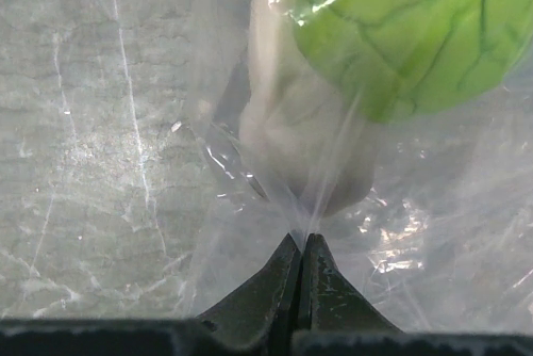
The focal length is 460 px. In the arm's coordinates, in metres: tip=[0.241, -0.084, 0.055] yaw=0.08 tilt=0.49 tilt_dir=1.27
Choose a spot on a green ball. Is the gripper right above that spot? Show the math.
Green ball: pixel (409, 12)
Where the gripper would land: (291, 184)
Error right in the image ≈ 0.039 m
Error up in the image ≈ 0.068 m
Image right, in the arm's axes = (cos(yaw), sin(yaw)) = (cos(0.08), sin(0.08)) = (0.997, 0.080)
Image up, in the arm's axes = (-sin(yaw), cos(yaw)) = (-0.080, 0.997)
Move = error right × image right + error up × image up = 0.039 × (0.997, 0.080) + 0.068 × (-0.080, 0.997) = (0.033, 0.071) m
Goal = tip + move = (0.241, -0.084) + (0.033, 0.071) = (0.274, -0.013) m
Distance to move = √(0.033² + 0.071²) = 0.078 m
Lined up (within 0.02 m)? 0.078 ≥ 0.02, so no
